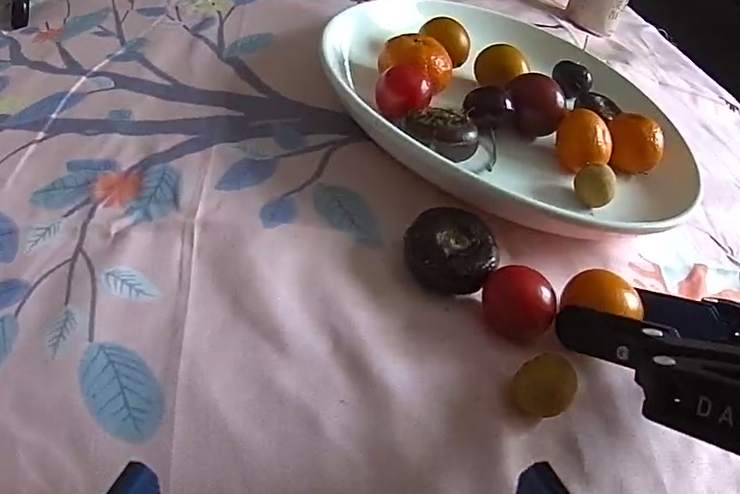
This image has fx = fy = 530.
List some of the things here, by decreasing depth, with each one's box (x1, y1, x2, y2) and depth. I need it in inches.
black oval fruit: [552, 60, 593, 99], 12.9 in
black oval fruit: [576, 91, 622, 122], 12.0 in
black oval fruit: [462, 86, 513, 132], 10.6 in
red tomato: [375, 64, 433, 121], 10.2 in
small yellow-brown fruit: [574, 164, 617, 209], 9.9 in
black oval fruit: [403, 106, 479, 163], 9.4 in
black oval fruit: [403, 208, 499, 295], 8.3 in
red tomato: [482, 265, 557, 341], 7.7 in
small yellow-brown fruit: [509, 353, 578, 419], 7.0 in

